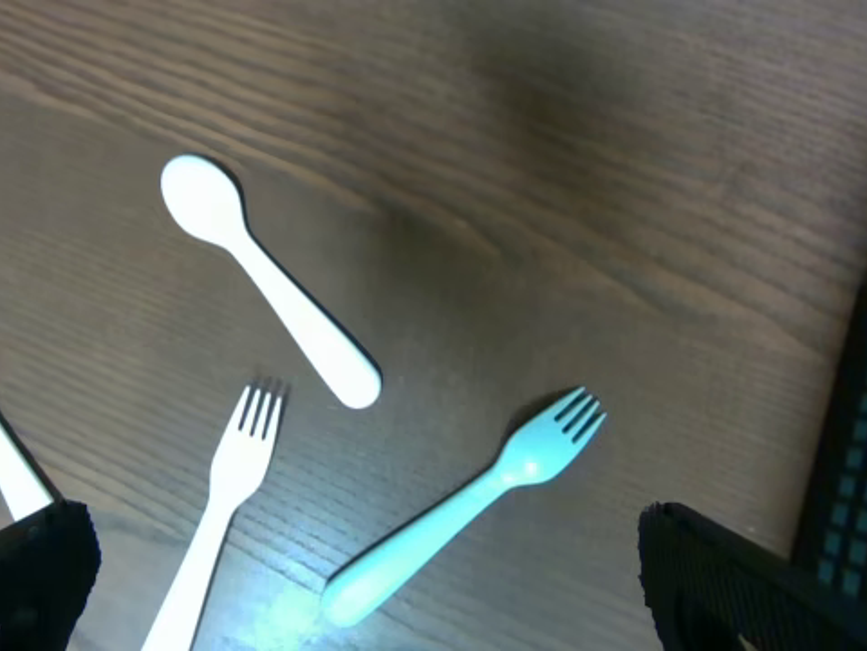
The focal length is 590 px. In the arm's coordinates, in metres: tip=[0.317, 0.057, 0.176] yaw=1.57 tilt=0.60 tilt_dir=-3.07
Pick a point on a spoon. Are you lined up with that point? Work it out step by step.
Spoon: at (201, 192)
Going straight down, the gripper lands at: (375, 452)
Gap right in the image ≈ -0.089 m
Gap up in the image ≈ 0.127 m
Image right, in the arm's axes = (cos(yaw), sin(yaw)) = (cos(1.57), sin(1.57)) = (0.001, 1.000)
Image up, in the arm's axes = (-sin(yaw), cos(yaw)) = (-1.000, 0.001)
Move = gap right * image right + gap up * image up = -0.089 * (0.001, 1.000) + 0.127 * (-1.000, 0.001) = (-0.127, -0.089) m
New position = tip + move = (0.317, 0.057) + (-0.127, -0.089) = (0.190, -0.032) m
Length of the move = sqrt((-0.127)^2 + (-0.089)^2) = 0.155 m
Lined up (within 0.02 m)? 0.155 >= 0.02, so no
